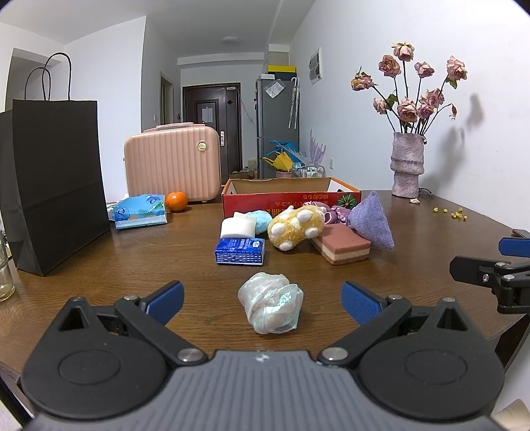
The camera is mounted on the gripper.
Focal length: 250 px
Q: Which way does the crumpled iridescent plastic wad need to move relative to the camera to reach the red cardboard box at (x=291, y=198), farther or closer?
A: farther
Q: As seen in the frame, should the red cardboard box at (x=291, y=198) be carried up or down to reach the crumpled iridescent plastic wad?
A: down
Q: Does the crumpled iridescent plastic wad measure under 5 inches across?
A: yes
